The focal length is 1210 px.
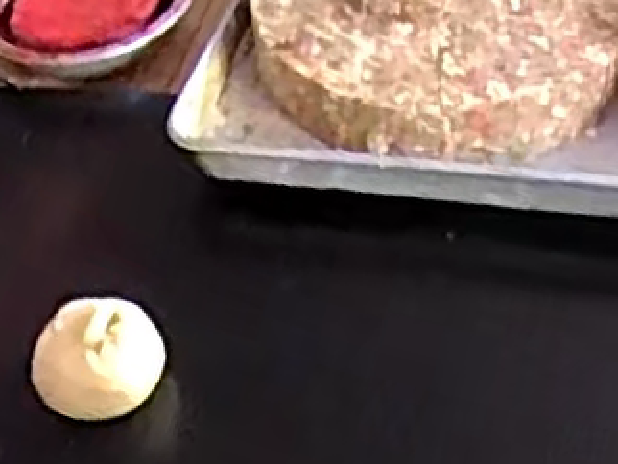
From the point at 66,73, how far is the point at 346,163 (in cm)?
31.3

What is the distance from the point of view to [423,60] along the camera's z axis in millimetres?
911

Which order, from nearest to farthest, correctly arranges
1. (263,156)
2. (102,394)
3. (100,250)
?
(102,394) → (263,156) → (100,250)

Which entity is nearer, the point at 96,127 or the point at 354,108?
the point at 354,108

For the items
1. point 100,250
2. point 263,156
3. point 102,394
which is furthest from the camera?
point 100,250

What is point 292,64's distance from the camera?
0.92 metres

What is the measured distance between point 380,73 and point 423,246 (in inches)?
5.22

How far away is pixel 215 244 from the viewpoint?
3.108ft

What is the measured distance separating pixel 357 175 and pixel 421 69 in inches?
4.05

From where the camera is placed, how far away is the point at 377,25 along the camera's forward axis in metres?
0.94

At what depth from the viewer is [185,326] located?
0.90 m

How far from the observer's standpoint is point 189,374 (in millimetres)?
869

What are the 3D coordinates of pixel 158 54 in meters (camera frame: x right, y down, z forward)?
(-0.127, -0.151, 1.039)

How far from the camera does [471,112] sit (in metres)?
0.87

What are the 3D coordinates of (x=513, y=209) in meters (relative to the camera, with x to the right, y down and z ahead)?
(0.146, -0.016, 0.860)

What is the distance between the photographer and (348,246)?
0.91m

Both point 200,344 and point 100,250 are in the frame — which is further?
point 100,250

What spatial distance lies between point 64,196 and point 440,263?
32.4 cm

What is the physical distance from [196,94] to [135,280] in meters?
0.15

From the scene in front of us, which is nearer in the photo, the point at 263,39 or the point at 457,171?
the point at 457,171

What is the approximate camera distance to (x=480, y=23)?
95.1 cm

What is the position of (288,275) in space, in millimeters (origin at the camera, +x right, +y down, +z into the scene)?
(-15, 32, 924)

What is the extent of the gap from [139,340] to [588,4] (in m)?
0.46
